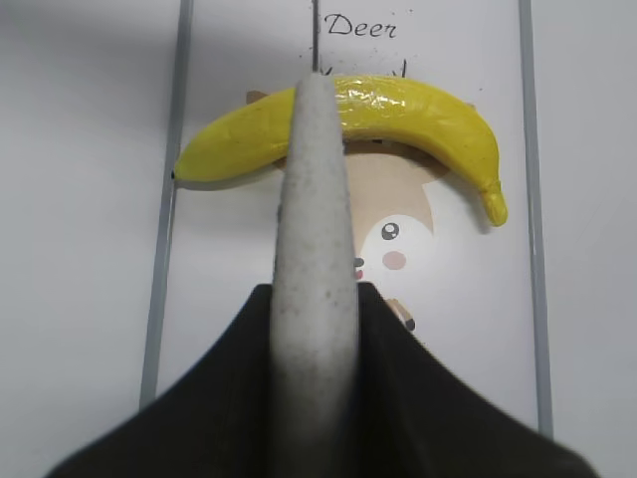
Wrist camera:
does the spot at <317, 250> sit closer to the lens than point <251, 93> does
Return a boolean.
True
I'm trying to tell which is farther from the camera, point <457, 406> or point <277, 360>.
Point <277, 360>
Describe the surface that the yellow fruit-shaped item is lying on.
A white surface with a cartoon animal drawing
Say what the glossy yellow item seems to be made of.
Shiny plastic, like a toy
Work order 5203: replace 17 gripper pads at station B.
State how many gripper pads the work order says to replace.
The work order says to replace 17 gripper pads.
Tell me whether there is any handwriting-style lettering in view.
Yes, there is a word in handwriting-style lettering near the top.
